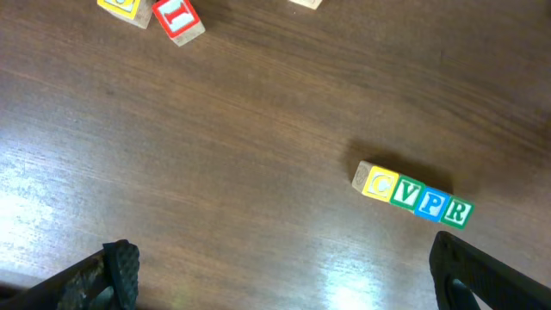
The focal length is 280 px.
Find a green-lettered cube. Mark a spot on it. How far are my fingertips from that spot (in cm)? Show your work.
Where the fingertips would meet: at (273, 254), depth ≈ 9.5 cm
Green-lettered cube: at (408, 190), depth ≈ 27.0 cm
Forward = object depth - fingertip depth = 27.0 - 9.5 = 17.5 cm
Right of the fingertips ≈ 12.9 cm
Down from the fingertips ≈ 0.0 cm
Total distance = √(forward² + right² + down²) = √(17.5² + 12.9² + 0.0²) = 21.7 cm
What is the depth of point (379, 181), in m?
0.265
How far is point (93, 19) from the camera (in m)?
0.250
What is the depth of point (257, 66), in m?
0.270
